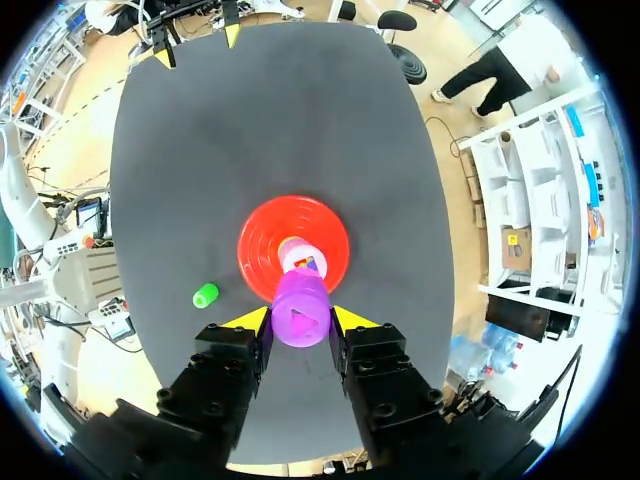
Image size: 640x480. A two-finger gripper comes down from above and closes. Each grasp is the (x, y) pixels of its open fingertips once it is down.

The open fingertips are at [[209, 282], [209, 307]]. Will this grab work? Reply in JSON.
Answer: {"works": true}

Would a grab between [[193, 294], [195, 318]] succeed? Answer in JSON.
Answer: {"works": false, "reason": "slips"}

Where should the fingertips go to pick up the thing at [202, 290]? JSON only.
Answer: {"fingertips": [[198, 282], [216, 305]]}

